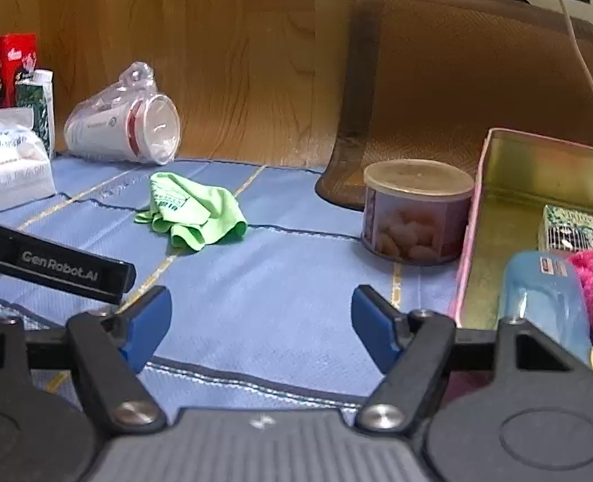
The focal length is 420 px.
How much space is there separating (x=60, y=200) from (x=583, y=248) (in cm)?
45.7

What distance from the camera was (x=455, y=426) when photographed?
0.183 ft

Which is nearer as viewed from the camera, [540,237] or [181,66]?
[540,237]

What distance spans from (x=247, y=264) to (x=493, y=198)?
0.242 meters

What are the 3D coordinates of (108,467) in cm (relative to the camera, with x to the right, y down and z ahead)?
(-2.4, 3.1, 4.6)

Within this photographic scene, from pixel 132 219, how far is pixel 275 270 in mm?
144

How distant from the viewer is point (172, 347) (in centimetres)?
20.9

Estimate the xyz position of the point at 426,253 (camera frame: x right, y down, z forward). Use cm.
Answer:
(9.1, 1.0, 28.2)

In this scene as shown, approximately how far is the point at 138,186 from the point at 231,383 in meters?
0.295

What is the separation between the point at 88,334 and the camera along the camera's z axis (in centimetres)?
8.1

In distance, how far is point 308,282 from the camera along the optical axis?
0.270m

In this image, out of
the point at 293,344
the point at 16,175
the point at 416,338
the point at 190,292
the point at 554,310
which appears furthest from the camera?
the point at 16,175

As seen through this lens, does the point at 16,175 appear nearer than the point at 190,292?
No

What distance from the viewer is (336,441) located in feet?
0.182

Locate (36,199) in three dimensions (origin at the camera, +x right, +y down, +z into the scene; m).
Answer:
(-0.266, -0.037, 0.366)

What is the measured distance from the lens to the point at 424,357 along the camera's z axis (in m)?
0.078

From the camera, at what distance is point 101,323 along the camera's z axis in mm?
89

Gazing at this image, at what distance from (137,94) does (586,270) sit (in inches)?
20.37

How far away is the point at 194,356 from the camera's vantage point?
204mm

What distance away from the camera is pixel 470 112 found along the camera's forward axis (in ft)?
1.478

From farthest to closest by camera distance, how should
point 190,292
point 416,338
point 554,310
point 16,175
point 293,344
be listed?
point 16,175 > point 190,292 > point 293,344 > point 554,310 > point 416,338

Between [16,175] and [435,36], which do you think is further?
[435,36]

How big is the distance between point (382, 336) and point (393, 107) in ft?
1.395
